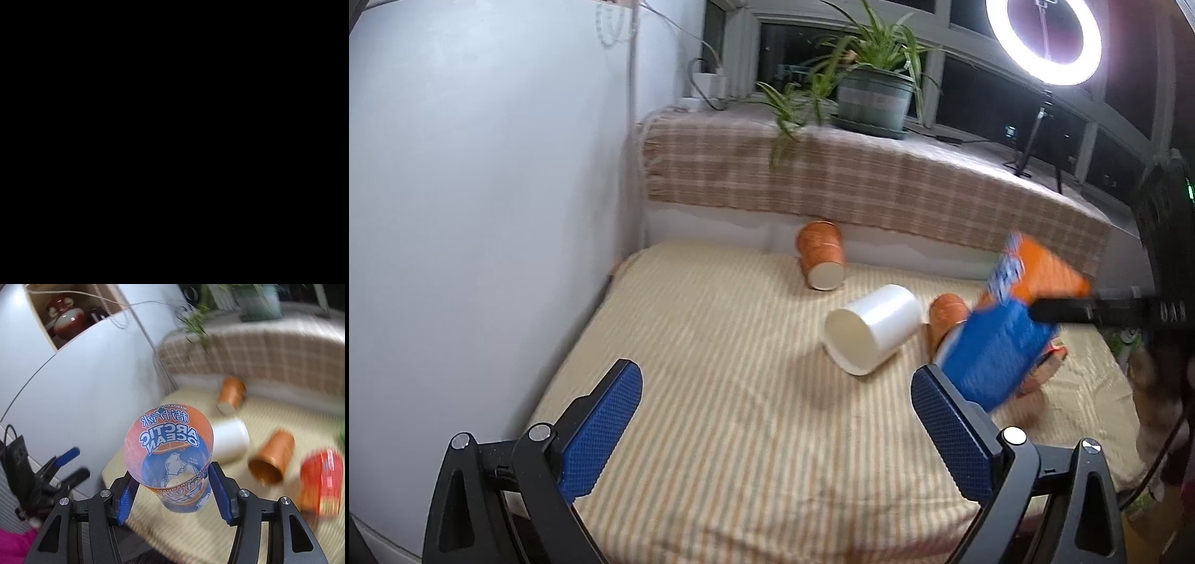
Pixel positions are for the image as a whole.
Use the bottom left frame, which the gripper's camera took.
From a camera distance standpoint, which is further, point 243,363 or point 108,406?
point 108,406

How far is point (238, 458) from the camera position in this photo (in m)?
0.270

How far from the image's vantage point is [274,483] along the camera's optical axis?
189 millimetres

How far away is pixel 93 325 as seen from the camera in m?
0.373

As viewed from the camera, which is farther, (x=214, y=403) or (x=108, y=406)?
(x=108, y=406)

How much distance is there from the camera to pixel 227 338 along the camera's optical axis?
30.0 cm

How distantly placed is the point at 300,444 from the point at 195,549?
0.280 m

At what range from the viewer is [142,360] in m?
0.527

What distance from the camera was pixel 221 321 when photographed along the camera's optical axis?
0.433 metres

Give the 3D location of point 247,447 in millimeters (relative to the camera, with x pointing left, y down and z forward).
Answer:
(-131, 40, 233)

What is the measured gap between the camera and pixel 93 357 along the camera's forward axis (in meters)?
0.412

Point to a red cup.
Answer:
(322, 483)

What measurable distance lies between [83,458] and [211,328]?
0.618m

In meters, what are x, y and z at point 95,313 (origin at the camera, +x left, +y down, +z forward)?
(0.343, -0.490, 0.444)

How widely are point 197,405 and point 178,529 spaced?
0.354m

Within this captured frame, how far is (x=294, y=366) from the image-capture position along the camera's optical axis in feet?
0.716

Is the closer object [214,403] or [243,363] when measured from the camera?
[243,363]

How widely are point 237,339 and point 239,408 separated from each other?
180 millimetres
